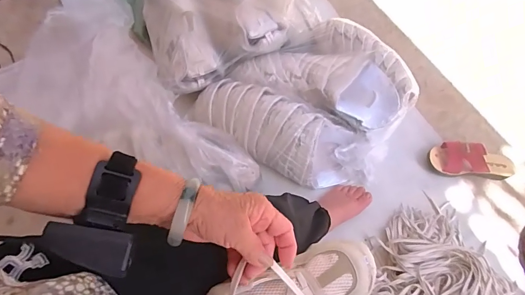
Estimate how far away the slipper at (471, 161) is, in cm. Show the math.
Edge pixels: (427, 156), (513, 163)
True size parallel to the image plane ~ 22.7 cm
Size in the image = sqrt((513 - 427)**2 + (163 - 156)**2) = 86 px
Focal length ~ 350 px
Depth = focal length * true size / size in the image = 350 * 22.7 / 86 = 92.4 cm
